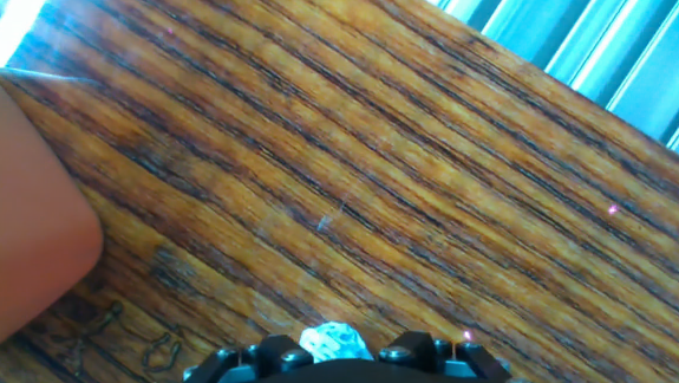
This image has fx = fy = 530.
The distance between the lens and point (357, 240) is 29.6 cm.
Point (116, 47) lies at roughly 30.0 cm from the camera.
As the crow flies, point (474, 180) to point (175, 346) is 19.3 cm.
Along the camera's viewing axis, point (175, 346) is 31.0 cm out.
